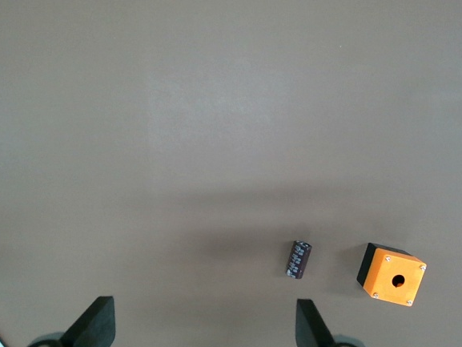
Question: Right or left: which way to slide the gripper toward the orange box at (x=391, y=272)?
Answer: right

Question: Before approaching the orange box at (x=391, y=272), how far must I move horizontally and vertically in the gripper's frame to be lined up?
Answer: right by 27.9 cm, then down by 10.8 cm

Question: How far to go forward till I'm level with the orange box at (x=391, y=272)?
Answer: around 32.5 cm

